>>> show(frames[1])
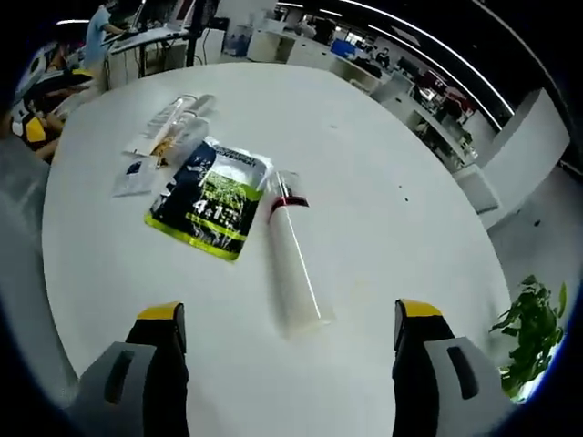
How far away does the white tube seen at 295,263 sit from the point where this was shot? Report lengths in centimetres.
About 16.7 cm.
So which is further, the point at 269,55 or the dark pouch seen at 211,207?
The point at 269,55.
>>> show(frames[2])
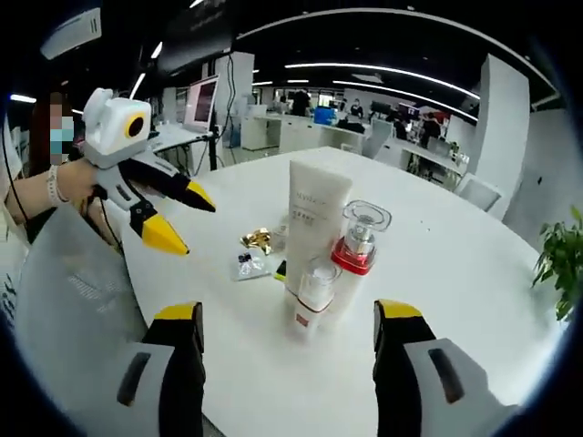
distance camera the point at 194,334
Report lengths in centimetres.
About 7.3 cm.
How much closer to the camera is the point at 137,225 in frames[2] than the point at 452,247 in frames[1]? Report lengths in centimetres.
19.9 cm.
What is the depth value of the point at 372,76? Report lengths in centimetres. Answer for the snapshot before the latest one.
About 161.0 cm.
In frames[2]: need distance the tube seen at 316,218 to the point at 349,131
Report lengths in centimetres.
About 249.9 cm.
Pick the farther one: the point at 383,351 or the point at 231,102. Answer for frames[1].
The point at 231,102.
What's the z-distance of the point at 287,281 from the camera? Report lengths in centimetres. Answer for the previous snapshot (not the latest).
About 17.0 cm.
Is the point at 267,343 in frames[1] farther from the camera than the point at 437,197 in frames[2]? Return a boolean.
False
